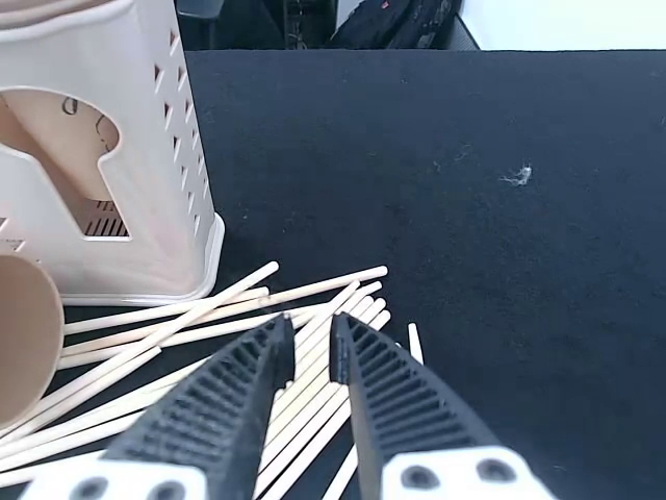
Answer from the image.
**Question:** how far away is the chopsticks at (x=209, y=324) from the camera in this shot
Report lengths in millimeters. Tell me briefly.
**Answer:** The depth is 237 millimeters.

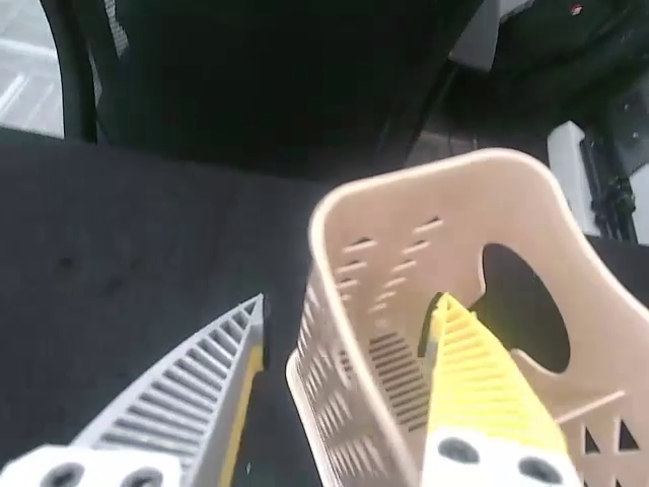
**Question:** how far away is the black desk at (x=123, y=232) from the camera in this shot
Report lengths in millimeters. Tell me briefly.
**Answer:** The depth is 269 millimeters.

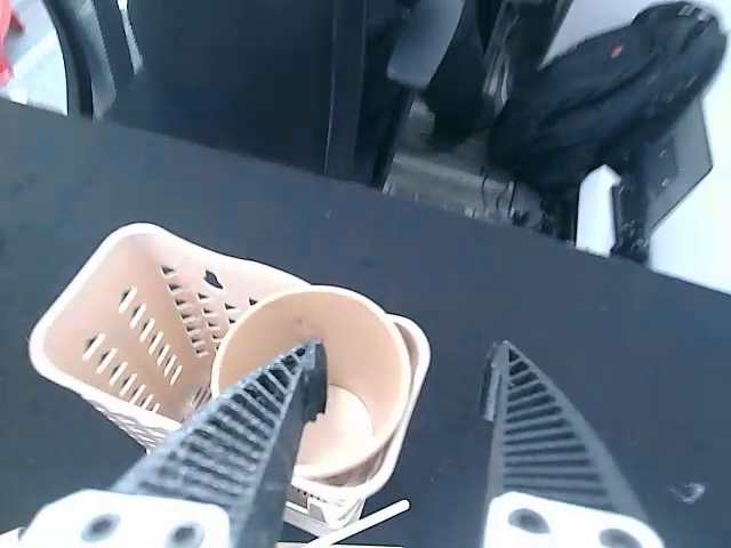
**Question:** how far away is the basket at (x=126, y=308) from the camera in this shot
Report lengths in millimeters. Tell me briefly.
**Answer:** The depth is 261 millimeters.

